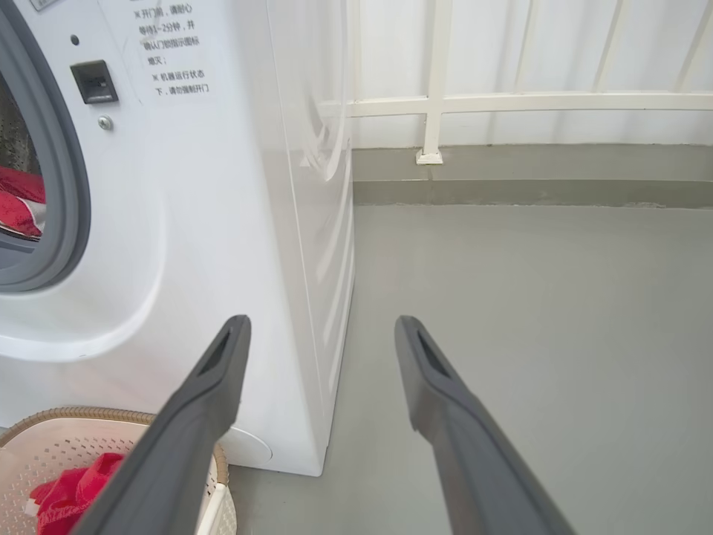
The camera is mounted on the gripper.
How far away from the viewer does point <570, 413> sit, in cm? Answer in a sentence. -> The range from the camera to point <570, 413> is 55.5 cm.
How far away from the viewer does point <595, 155> sit, in cm? Answer in a sentence. -> The range from the camera to point <595, 155> is 115.6 cm.
How far away from the viewer does point <40, 331> sit, in cm? Answer in a sentence. -> The range from the camera to point <40, 331> is 34.4 cm.
